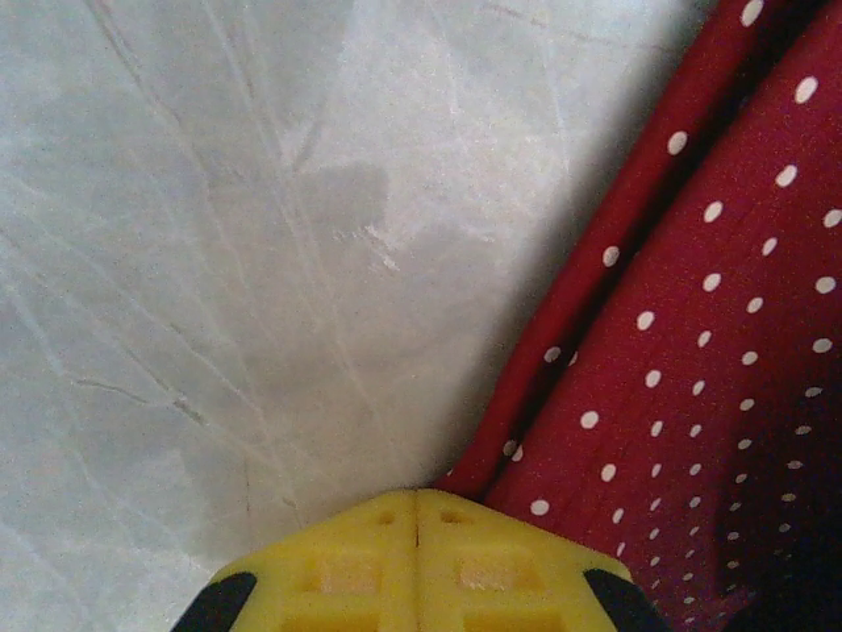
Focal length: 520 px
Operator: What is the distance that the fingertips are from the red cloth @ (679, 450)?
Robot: ~4.9 cm
